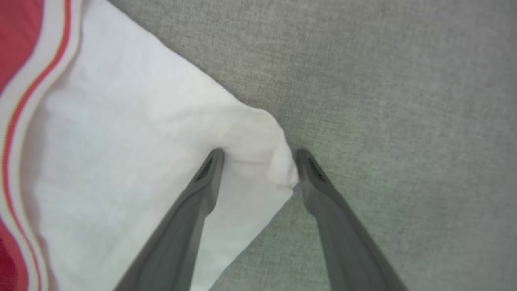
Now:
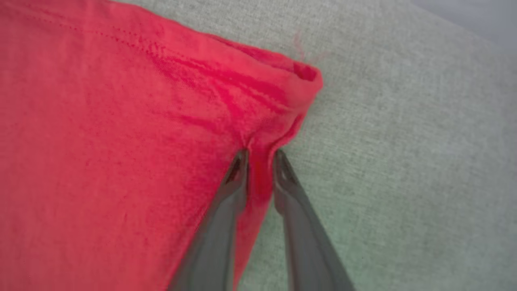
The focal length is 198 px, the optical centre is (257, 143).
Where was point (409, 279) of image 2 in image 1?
[326, 11]
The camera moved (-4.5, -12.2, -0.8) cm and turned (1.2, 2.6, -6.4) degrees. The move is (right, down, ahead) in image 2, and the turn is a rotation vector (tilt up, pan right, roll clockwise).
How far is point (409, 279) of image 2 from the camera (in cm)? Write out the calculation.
Same point in image 1: (326, 11)
Lens distortion: too large to triangulate
Depth by eye ~ 9.7 cm
